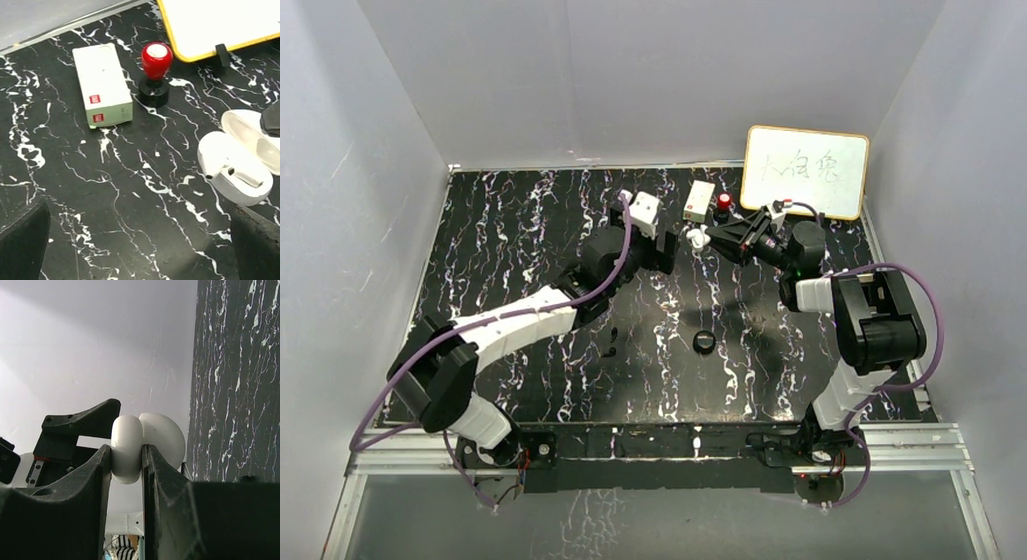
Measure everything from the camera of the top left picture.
Prompt: will need to grip the box at (102,87), how wide is it
A rough figure will do.
Response: Approximately 2 inches.

Prompt: Find the distance between the red stamp at (155,69) and the box at (102,87). A rough figure will do.
Response: Approximately 3 inches.

Prompt: which of the box at (102,87) and the case at (238,166) does the camera see from farther away
Response: The box.

